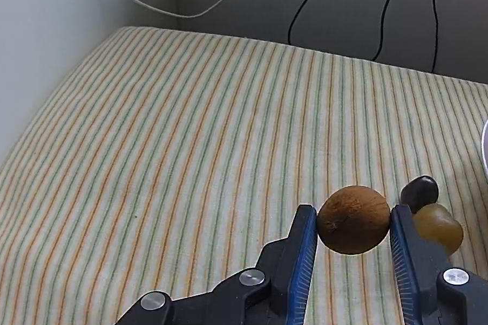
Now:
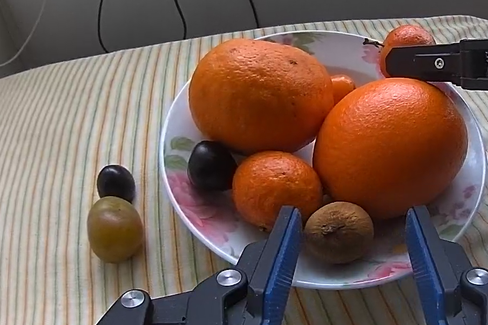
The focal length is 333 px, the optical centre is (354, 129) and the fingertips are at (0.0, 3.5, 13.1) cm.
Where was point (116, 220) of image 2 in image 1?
[454, 224]
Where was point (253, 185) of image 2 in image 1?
out of view
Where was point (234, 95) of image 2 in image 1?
out of view
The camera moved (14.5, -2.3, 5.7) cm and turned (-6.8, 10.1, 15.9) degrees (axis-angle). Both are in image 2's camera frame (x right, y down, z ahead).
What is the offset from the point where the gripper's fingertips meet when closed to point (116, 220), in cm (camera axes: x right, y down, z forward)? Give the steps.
In image 1: (454, 224)
Lens distortion: too large to triangulate
Estimated depth ~ 12.5 cm
Right of the camera ~ -11.4 cm
Down from the camera ~ 4.3 cm
From the fingertips = (right, down, depth) - fingertips = (-11.4, 4.3, 12.5) - (0.0, 3.5, 13.1) = (-11.4, 0.8, -0.6) cm
Between the fingers? no
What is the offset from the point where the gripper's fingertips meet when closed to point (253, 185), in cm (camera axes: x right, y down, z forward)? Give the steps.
In image 1: out of view, so can't triangulate
Estimated depth ~ 12.6 cm
Right of the camera ~ -4.0 cm
Down from the camera ~ 2.2 cm
From the fingertips = (right, down, depth) - fingertips = (-4.0, 2.2, 12.6) - (0.0, 3.5, 13.1) = (-4.0, -1.3, -0.5) cm
Between the fingers? maybe
